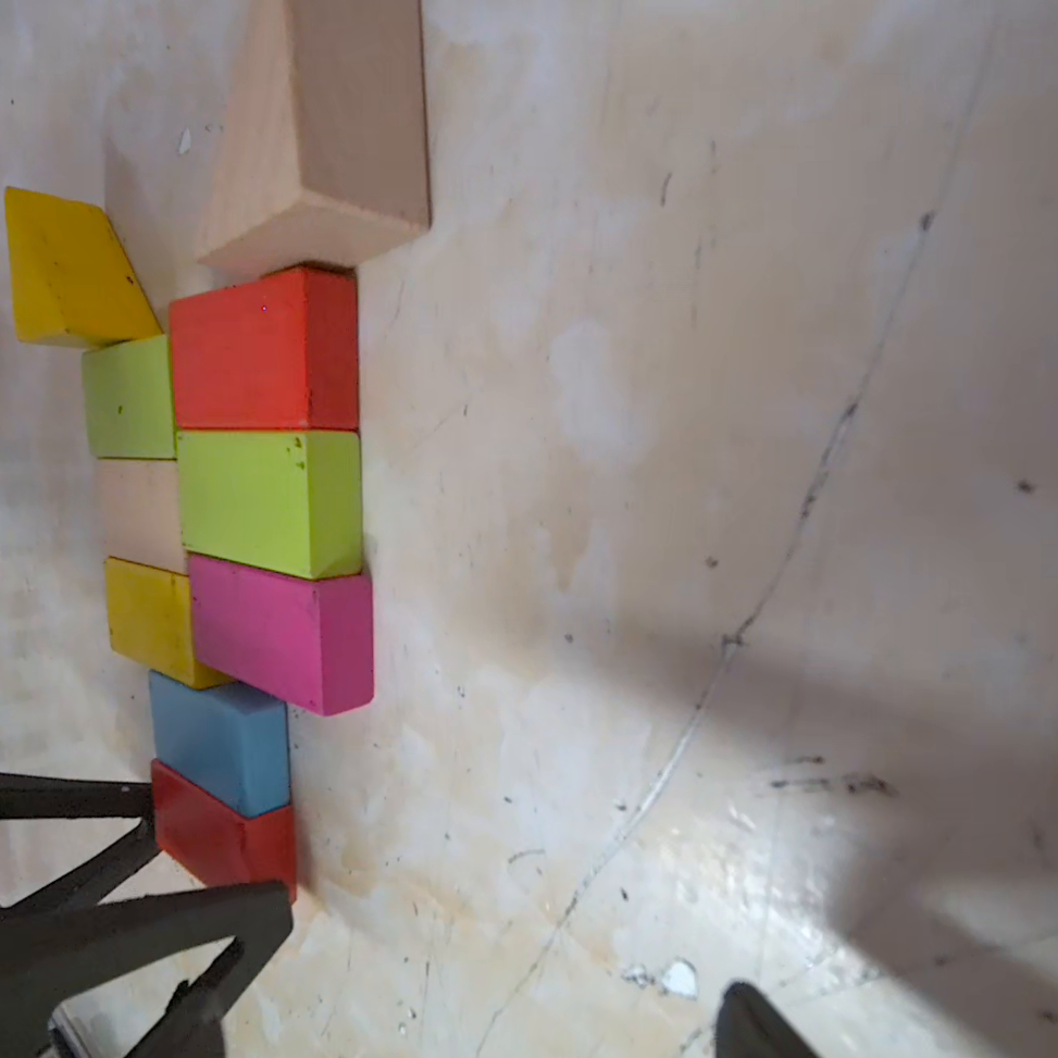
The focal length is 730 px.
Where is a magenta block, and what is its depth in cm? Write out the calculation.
Location: (286, 636)
Edge pixels: (273, 693), (287, 576)
Size in the image = sqrt((287 - 273)**2 + (693 - 576)**2) = 118 px
Physical size ~ 2.8 cm
Depth = focal length * physical size / size in the image = 730 * 2.8 / 118 = 17.3 cm
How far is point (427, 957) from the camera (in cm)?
17.4
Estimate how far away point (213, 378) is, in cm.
17.5
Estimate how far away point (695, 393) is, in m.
0.11
